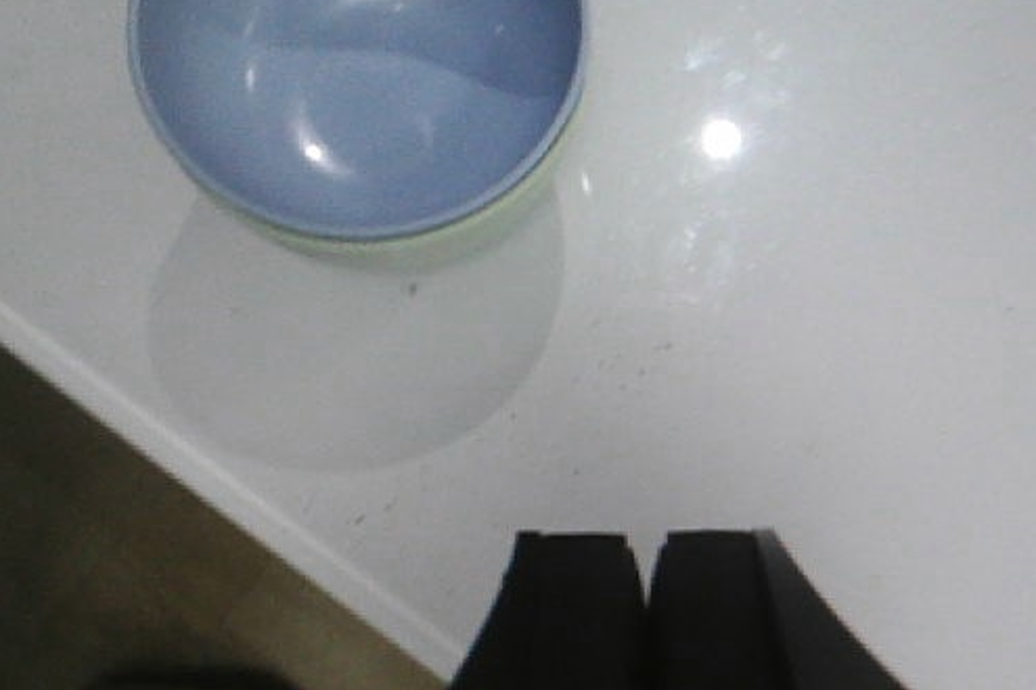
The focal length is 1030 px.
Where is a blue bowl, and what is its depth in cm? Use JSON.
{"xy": [356, 24], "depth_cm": 36.9}
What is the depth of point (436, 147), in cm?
36.3
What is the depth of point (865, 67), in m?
0.404
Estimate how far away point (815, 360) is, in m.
0.357
